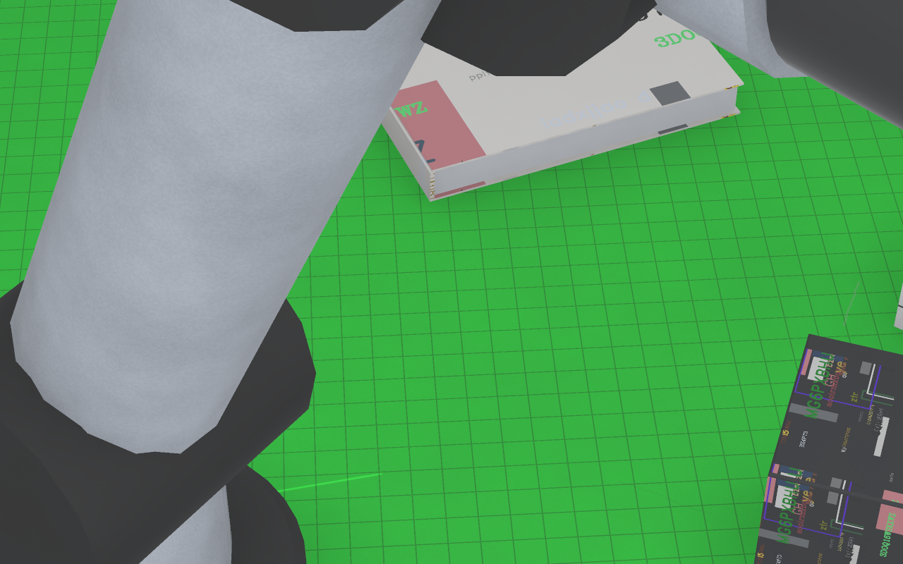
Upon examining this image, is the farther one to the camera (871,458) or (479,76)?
(479,76)

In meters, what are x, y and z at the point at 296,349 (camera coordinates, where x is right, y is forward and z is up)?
(-0.045, 0.634, -0.020)

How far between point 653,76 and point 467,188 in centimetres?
9.4

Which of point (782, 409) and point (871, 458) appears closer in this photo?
point (871, 458)

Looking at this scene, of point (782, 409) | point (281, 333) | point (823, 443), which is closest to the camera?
point (281, 333)

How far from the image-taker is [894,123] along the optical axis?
39.5cm

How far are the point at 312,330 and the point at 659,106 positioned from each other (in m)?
0.177

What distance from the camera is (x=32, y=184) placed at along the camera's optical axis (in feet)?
2.858

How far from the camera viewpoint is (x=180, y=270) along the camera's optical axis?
0.511 m

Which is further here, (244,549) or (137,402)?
(244,549)

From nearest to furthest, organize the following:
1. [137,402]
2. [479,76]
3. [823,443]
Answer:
1. [137,402]
2. [823,443]
3. [479,76]

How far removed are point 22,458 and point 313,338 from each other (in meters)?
0.238

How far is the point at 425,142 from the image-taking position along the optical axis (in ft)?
2.837

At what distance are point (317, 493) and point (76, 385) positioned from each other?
0.653ft

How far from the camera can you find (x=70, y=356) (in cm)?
56.1

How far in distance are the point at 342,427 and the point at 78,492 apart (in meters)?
0.206

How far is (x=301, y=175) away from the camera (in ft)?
1.576

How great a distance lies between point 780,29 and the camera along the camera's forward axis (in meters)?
0.397

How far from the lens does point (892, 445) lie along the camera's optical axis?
67.1 cm

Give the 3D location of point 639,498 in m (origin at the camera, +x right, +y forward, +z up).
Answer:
(0.065, 0.755, -0.075)

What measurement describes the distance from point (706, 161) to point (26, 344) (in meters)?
0.378

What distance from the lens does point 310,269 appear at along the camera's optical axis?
0.836 metres

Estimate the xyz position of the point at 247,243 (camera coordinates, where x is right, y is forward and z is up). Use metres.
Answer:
(-0.047, 0.501, 0.009)
